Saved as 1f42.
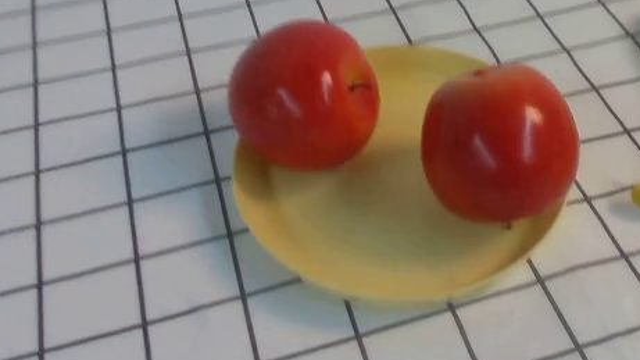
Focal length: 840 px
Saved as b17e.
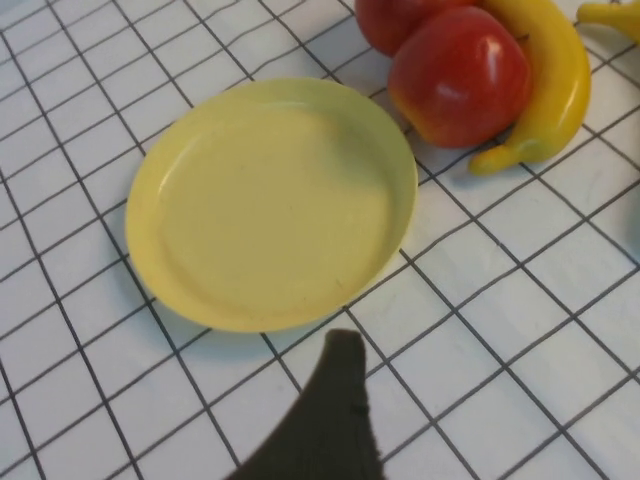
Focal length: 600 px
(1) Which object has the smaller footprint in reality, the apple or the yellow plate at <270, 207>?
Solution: the apple
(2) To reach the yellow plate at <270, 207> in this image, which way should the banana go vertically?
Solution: down
